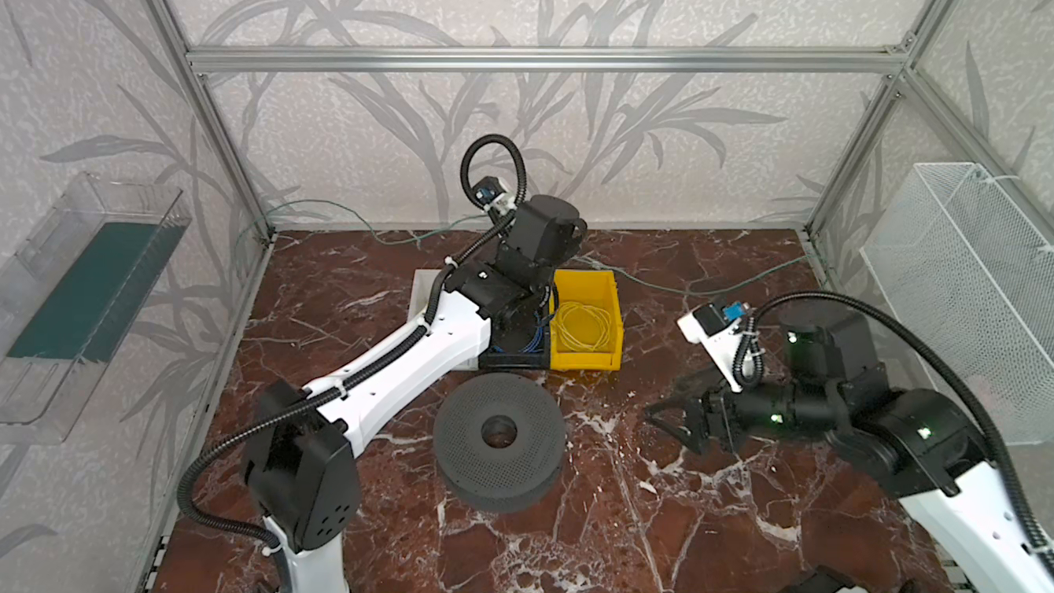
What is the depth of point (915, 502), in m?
0.459
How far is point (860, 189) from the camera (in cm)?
113.9
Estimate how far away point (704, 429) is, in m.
0.572
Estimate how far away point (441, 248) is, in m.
1.209
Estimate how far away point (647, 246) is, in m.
1.215
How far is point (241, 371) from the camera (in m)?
1.018
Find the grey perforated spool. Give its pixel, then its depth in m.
(499, 440), 0.931 m
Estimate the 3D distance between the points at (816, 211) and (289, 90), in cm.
108.4
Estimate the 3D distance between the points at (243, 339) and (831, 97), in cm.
116.2
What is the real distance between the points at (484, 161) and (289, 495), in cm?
80.2
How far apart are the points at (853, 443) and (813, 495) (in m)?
0.487
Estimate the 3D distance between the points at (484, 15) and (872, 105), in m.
0.713
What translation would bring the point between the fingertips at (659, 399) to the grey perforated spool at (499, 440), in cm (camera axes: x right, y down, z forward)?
-19.1, 12.0, 26.4
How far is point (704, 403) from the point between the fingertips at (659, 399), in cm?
10.4
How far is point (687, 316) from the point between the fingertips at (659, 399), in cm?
12.0
